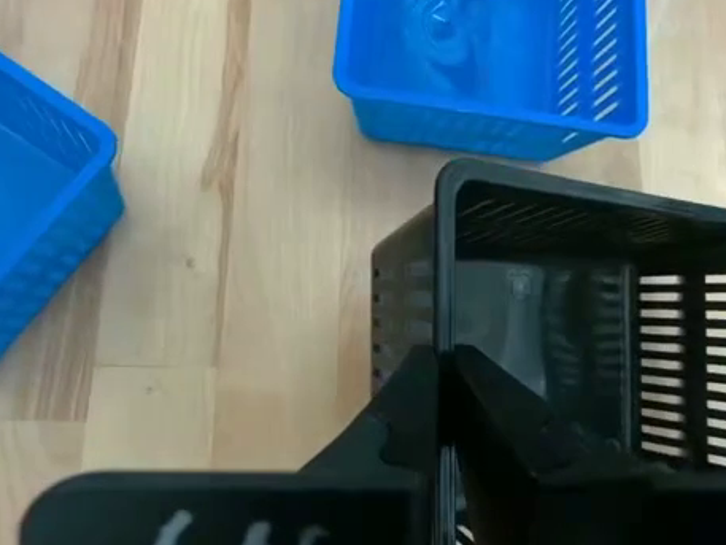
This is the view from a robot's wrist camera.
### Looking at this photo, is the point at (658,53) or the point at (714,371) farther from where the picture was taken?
The point at (658,53).

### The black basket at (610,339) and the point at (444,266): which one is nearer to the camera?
The point at (444,266).

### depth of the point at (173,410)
Roughly 20.0 cm.

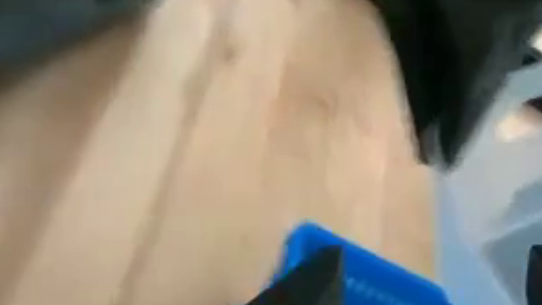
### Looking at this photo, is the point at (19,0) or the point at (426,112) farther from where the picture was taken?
The point at (19,0).

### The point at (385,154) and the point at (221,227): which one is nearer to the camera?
The point at (221,227).

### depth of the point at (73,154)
Roughly 32.5 cm.

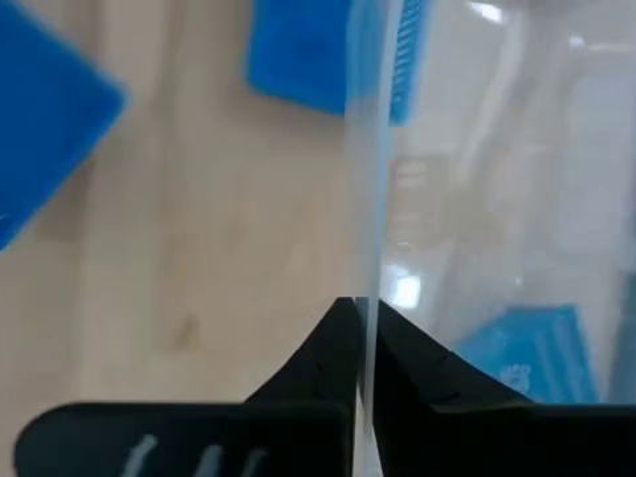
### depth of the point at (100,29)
Roughly 27.5 cm.

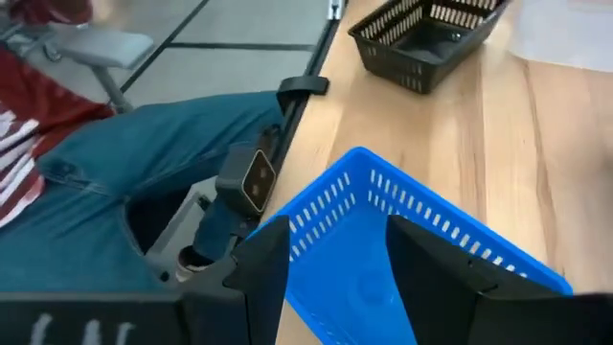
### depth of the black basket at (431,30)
Roughly 40.1 cm.

